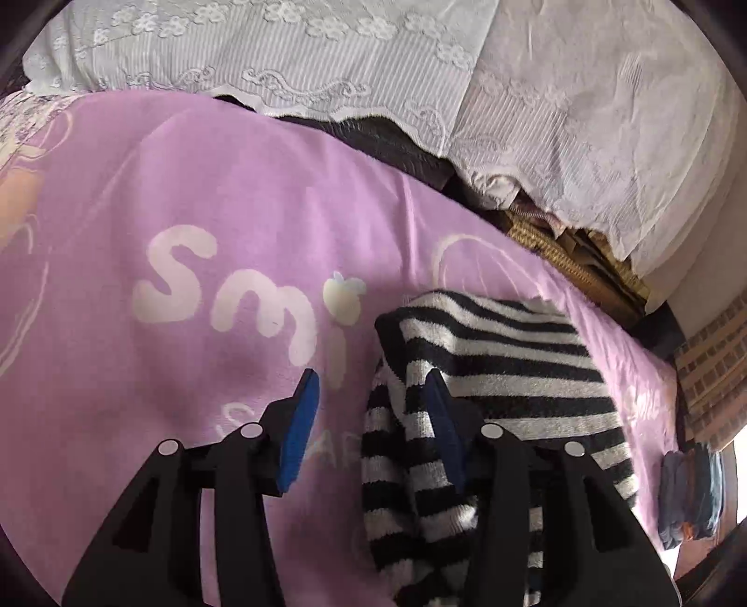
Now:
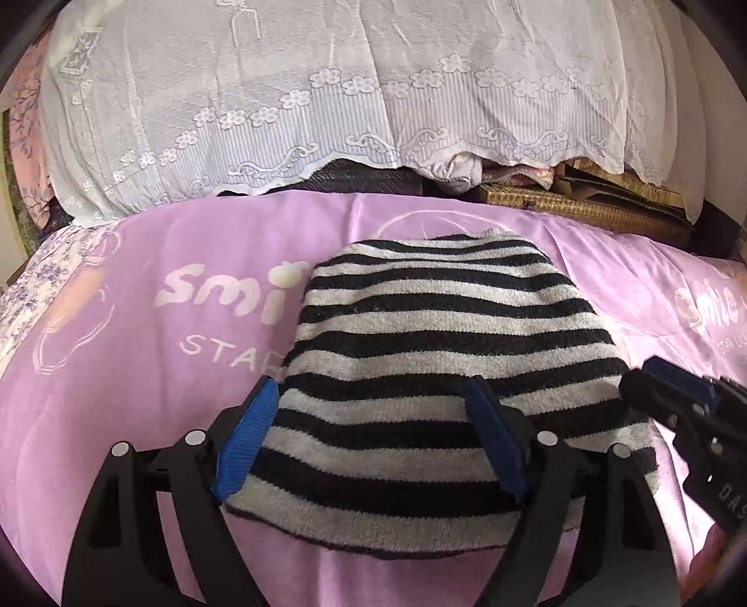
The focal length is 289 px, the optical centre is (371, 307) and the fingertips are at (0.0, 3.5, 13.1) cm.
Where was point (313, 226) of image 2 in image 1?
[364, 213]
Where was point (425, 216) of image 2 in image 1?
[479, 248]
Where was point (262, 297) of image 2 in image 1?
[320, 334]
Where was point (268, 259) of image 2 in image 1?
[315, 259]
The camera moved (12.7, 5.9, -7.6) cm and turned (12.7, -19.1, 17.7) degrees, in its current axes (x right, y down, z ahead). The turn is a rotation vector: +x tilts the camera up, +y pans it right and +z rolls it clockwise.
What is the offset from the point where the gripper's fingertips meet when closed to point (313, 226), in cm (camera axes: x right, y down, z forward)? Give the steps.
Same point in image 1: (364, 213)
Lens distortion: small
Without the rotation = (364, 213) rotated by (-12.7, 19.1, -17.7) degrees = (441, 269)
Disparity in x = 441 − 313 = 128 px
Pixels from centre = 441 − 371 = 70 px
Depth = (focal length × move right − pixels from centre × move ahead) / disparity = (289 × 12.7 − 70 × (-7.6)) / 128 = (3670.3 − (-532)) / 128 = 4202.3 / 128 = 32.8 cm
Right of the camera ≈ -6.9 cm
Down from the camera ≈ -9.5 cm
From the fingertips = (right, down, depth) − fingertips = (-6.9, -9.5, 32.8) − (0.0, 3.5, 13.1) = (-6.9, -13.0, 19.7) cm
Between the fingers? no
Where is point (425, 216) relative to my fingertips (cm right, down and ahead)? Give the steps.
Same point in image 1: (479, 248)
Lens distortion: small
Without the rotation = (479, 248) rotated by (-12.7, 19.1, -17.7) degrees = (583, 256)
Disparity in x = 583 − 425 = 158 px
Pixels from centre = 583 − 371 = 212 px
Depth = (focal length × move right − pixels from centre × move ahead) / disparity = (289 × 12.7 − 212 × (-7.6)) / 158 = (3670.3 − (-1611.2)) / 158 = 5281.5 / 158 = 33.4 cm
Right of the camera ≈ 6.6 cm
Down from the camera ≈ -11.0 cm
From the fingertips = (right, down, depth) − fingertips = (6.6, -11.0, 33.4) − (0.0, 3.5, 13.1) = (6.6, -14.5, 20.3) cm
Between the fingers? no
